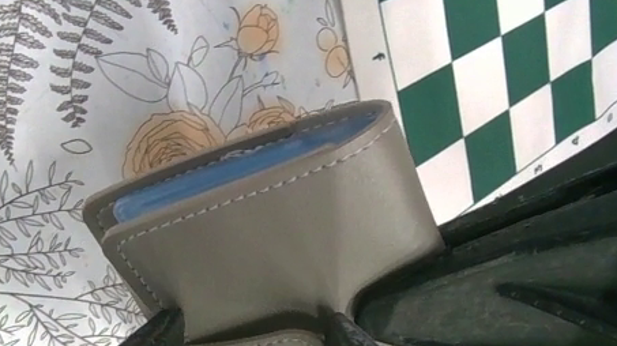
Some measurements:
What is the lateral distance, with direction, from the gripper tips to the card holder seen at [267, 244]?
4 millimeters to the right

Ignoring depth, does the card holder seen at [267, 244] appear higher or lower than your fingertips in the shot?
higher

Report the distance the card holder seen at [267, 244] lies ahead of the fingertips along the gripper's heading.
7 millimeters

